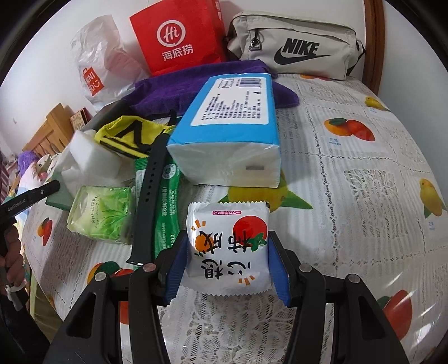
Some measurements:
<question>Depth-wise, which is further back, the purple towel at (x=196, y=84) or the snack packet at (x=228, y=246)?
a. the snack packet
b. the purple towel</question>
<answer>b. the purple towel</answer>
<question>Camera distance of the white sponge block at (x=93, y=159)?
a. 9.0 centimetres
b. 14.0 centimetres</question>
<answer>b. 14.0 centimetres</answer>
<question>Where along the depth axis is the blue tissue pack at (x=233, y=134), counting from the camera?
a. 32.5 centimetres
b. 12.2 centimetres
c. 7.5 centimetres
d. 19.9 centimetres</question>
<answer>b. 12.2 centimetres</answer>
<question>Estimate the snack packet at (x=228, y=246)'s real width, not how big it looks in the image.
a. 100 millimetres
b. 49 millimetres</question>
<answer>b. 49 millimetres</answer>
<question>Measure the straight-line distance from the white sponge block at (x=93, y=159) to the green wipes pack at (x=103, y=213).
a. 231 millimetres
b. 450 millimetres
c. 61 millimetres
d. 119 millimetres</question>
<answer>c. 61 millimetres</answer>
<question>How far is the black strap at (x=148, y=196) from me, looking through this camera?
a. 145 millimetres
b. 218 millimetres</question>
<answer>a. 145 millimetres</answer>
